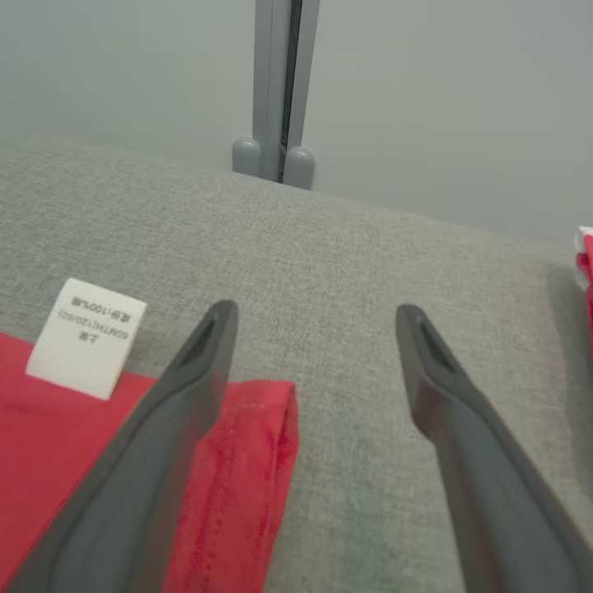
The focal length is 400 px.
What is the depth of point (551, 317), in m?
0.191
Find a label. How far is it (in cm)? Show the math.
Position in the image: (82, 347)
Edge pixels: (66, 387), (104, 289)
Size in the image = √((104 - 66)² + (387 - 289)²) = 105 px
Real size ≈ 3.1 cm
Depth = focal length · real size / size in the image = 400 · 3.1 / 105 = 11.8 cm
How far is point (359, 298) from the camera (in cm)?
17.8
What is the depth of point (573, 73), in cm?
40.5
